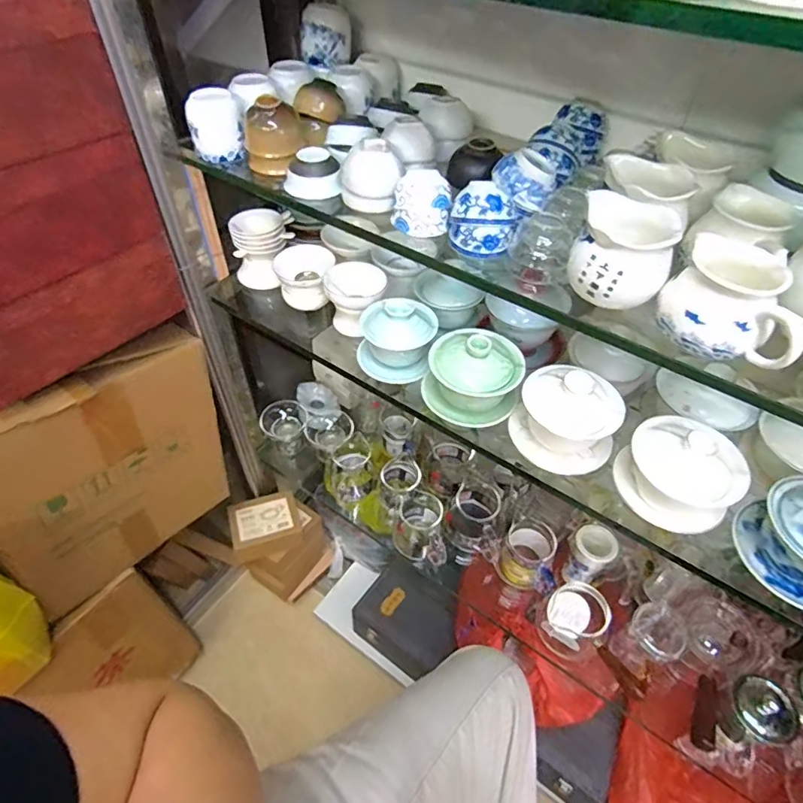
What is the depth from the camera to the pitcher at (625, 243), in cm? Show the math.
Edges: (640, 201), (605, 309)
Real size across the view ≈ 8.8 cm
Size in the image = sqrt((640 - 605)^2 + (309 - 201)^2) = 114 px
Focal length ≈ 510 px
Distance from the camera = focal length * real size / size in the image = 510 * 8.8 / 114 = 39.4 cm
